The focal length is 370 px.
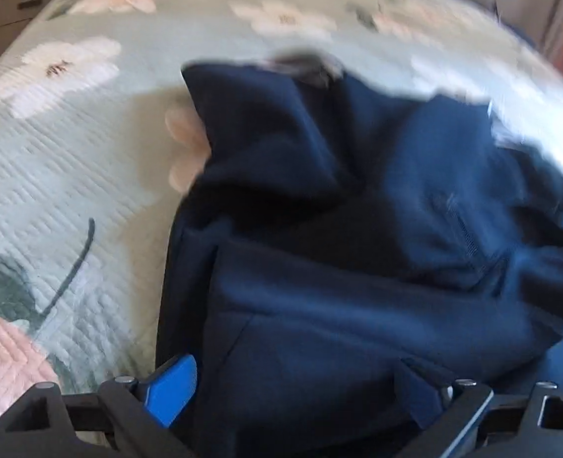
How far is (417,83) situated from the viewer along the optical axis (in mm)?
518

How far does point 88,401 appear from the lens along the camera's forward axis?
0.080 metres

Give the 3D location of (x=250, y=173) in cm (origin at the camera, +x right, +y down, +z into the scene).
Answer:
(-2.0, -3.6, 23.1)

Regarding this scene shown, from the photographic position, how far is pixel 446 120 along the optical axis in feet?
1.047

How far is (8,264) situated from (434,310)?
28.8cm

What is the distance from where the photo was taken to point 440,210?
0.221 meters

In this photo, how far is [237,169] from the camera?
0.761 feet

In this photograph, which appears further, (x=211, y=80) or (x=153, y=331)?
(x=211, y=80)

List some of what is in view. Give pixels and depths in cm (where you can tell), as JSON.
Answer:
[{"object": "large navy blue garment", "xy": [374, 228], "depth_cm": 19.6}, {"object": "bedside cabinet", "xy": [16, 9]}, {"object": "pale green floral quilt", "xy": [26, 178], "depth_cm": 26.7}]

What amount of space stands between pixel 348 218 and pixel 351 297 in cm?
5.2

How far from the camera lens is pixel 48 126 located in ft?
1.008

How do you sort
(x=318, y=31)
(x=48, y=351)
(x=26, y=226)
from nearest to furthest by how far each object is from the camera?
(x=48, y=351) < (x=26, y=226) < (x=318, y=31)

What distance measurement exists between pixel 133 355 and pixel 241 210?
0.371 ft

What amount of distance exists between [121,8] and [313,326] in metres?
0.642

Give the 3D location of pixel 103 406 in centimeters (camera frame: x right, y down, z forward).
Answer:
(-4.7, 4.4, 7.8)

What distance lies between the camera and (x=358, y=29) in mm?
627

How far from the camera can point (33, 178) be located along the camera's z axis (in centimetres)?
26.8

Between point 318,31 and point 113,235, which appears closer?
point 113,235
